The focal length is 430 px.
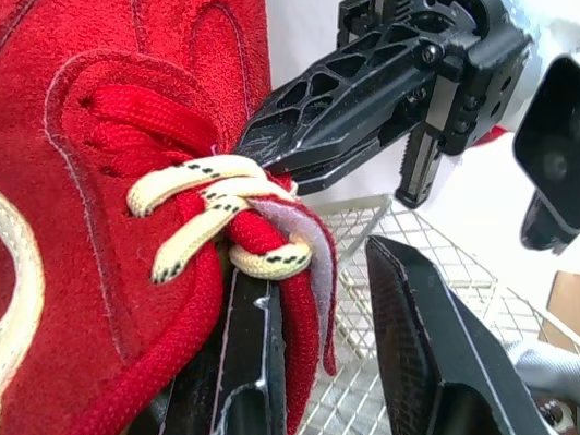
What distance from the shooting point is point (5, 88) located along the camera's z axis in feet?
0.28

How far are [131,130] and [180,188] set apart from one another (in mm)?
20

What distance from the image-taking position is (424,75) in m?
0.12

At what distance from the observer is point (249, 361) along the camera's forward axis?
0.06 m

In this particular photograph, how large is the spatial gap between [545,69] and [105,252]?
13.5 cm

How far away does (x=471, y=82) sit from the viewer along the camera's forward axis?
11.9 centimetres

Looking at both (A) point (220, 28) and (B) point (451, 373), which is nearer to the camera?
(B) point (451, 373)

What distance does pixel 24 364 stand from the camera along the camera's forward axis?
0.224 feet

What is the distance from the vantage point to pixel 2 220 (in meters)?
0.08

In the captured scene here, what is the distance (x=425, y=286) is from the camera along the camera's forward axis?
0.07 meters

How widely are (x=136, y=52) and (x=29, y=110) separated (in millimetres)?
25

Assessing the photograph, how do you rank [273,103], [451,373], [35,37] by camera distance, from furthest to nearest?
[273,103], [35,37], [451,373]

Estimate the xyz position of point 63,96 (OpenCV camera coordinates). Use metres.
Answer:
(-0.045, -0.024, 0.083)

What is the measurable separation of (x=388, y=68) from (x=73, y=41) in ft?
0.26

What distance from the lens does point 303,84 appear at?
11.8 centimetres

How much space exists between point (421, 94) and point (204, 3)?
68 mm

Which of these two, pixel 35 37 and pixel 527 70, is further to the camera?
pixel 527 70

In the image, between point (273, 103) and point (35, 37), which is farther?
point (273, 103)

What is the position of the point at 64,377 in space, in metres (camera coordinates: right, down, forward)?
(-0.034, 0.024, 0.063)

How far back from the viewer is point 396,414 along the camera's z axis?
0.07m

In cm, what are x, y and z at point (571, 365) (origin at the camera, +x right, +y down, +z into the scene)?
(11.3, 6.0, 17.0)

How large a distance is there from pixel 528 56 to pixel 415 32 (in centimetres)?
3.6

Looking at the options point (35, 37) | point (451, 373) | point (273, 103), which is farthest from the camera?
point (273, 103)
